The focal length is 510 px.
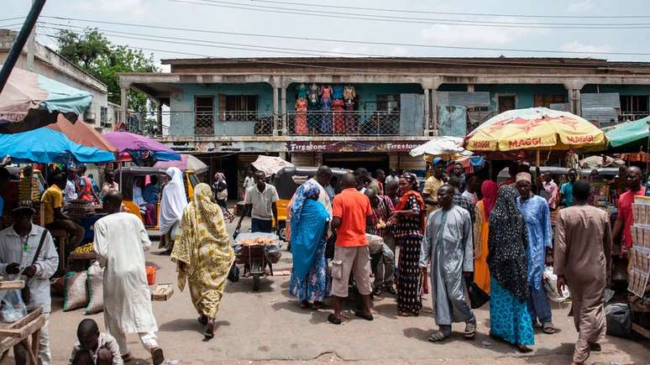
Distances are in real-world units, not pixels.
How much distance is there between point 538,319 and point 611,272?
5.69 ft

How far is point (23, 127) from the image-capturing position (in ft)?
15.6

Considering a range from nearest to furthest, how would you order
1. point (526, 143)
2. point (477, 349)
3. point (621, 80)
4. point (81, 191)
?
point (477, 349) < point (526, 143) < point (81, 191) < point (621, 80)

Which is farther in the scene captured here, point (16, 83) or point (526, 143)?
point (526, 143)

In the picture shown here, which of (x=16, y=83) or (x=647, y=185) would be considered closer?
(x=16, y=83)

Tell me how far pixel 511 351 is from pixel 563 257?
1086 mm

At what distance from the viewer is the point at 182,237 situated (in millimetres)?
5461

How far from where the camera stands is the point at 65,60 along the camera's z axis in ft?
71.3

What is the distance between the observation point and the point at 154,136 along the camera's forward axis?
21.6 m

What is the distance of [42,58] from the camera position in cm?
1905

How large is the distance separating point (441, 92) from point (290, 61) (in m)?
7.04

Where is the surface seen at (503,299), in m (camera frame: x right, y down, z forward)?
(1.80, 1.18, 5.12)

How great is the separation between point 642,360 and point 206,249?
177 inches

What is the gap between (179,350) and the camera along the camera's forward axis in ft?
16.6

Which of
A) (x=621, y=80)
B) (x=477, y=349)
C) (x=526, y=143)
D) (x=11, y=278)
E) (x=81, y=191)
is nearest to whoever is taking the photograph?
(x=11, y=278)

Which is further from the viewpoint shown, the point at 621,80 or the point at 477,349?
the point at 621,80

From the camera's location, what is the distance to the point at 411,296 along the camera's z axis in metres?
6.16

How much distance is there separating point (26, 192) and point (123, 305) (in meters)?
4.49

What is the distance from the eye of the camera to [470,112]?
880 inches

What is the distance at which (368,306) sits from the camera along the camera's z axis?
19.8ft

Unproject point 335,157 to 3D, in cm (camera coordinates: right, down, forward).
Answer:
(48, -114, 2303)

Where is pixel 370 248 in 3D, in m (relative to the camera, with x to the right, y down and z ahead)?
(0.59, 0.86, 6.56)

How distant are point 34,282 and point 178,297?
2841 millimetres
